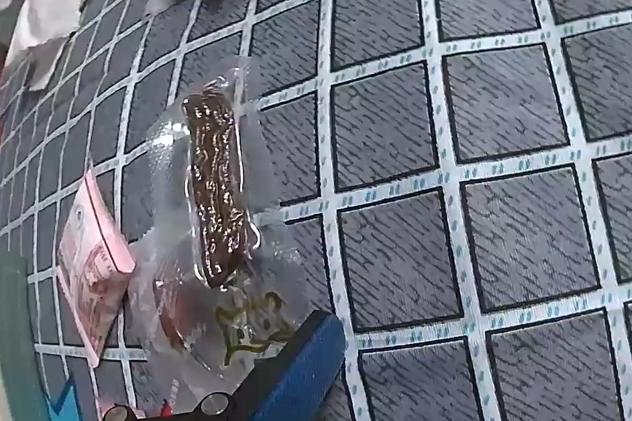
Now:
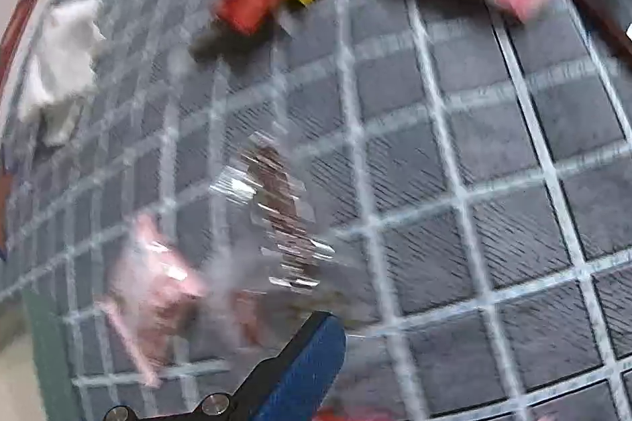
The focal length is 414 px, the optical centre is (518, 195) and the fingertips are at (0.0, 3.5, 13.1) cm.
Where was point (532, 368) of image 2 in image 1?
out of view
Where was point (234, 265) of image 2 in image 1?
[169, 243]
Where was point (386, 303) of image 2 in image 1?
[343, 313]
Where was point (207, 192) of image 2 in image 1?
[147, 150]
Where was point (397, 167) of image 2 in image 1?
[374, 129]
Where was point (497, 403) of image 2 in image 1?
out of view
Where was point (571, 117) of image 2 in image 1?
[617, 78]
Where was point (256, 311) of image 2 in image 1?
[178, 305]
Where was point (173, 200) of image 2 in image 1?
[124, 156]
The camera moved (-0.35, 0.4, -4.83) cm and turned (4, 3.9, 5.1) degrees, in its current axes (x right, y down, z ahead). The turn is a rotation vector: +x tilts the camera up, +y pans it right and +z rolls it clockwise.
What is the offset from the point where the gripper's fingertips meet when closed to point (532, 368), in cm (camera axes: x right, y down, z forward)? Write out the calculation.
Same point in image 1: out of view, so can't triangulate
Depth by eye ≈ 14.3 cm
Right of the camera ≈ 0.5 cm
Down from the camera ≈ 6.4 cm
From the fingertips = (right, down, depth) - fingertips = (0.5, 6.4, 14.3) - (0.0, 3.5, 13.1) = (0.5, 2.9, 1.2) cm
Between the fingers? no
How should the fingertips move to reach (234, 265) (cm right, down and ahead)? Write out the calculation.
Same point in image 1: (169, 243)
Lens distortion: too large to triangulate
Depth by eye ≈ 14.9 cm
Right of the camera ≈ -12.6 cm
Down from the camera ≈ 3.1 cm
From the fingertips = (right, down, depth) - fingertips = (-12.6, 3.1, 14.9) - (0.0, 3.5, 13.1) = (-12.6, -0.4, 1.8) cm
Between the fingers? no
